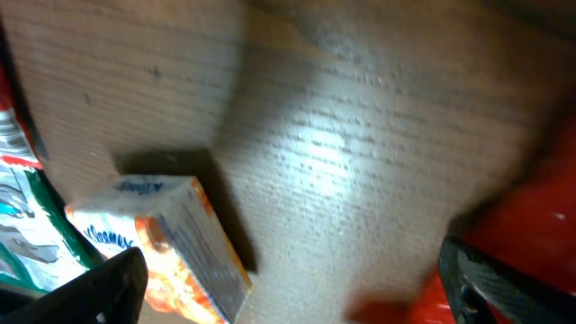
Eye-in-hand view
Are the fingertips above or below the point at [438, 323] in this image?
In the image, the fingertips are above the point at [438, 323].

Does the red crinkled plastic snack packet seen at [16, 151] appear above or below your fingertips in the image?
The red crinkled plastic snack packet seen at [16, 151] appears above the fingertips in the image.

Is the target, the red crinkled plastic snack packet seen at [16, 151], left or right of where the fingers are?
Looks like left.

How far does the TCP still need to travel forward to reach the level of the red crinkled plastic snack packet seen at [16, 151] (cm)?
Roughly 4.7cm ahead of the tips.

